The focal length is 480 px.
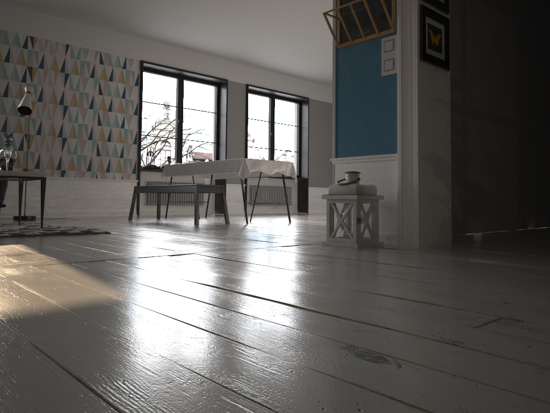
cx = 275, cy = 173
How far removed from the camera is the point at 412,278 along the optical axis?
1768 mm

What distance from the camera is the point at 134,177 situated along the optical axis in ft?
26.0

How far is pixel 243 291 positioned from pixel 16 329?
0.64m

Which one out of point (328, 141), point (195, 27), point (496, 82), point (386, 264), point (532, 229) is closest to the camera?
point (386, 264)

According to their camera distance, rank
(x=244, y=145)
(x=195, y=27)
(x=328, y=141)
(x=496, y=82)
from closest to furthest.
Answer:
1. (x=496, y=82)
2. (x=195, y=27)
3. (x=244, y=145)
4. (x=328, y=141)

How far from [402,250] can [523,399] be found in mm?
2142

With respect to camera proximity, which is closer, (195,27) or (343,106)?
(343,106)

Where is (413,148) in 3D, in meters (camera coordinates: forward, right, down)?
(2.97, 0.87, -0.16)

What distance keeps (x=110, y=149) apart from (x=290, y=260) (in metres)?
6.06

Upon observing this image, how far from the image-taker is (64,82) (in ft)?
23.6

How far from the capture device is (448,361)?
0.85 metres

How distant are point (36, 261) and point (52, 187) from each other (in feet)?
17.7

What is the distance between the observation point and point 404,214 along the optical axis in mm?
2989

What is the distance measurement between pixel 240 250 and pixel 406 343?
1802 millimetres

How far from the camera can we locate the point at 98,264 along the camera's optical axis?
80.5 inches

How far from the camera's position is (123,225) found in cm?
508

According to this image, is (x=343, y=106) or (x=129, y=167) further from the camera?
(x=129, y=167)

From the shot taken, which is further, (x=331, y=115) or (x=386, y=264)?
(x=331, y=115)

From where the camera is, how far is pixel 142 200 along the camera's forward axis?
27.2ft

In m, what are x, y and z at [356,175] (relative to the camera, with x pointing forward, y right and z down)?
(3.05, 0.53, 0.01)

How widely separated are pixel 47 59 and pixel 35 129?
41.8 inches

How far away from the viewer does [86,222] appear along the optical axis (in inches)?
222

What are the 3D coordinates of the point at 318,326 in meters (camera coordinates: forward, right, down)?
(1.09, 0.10, 0.35)
